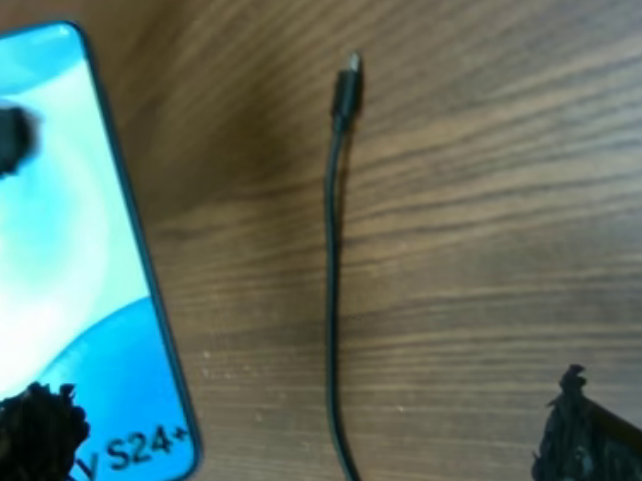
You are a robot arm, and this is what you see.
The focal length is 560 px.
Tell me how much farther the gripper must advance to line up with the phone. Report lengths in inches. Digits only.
3
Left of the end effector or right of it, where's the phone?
left
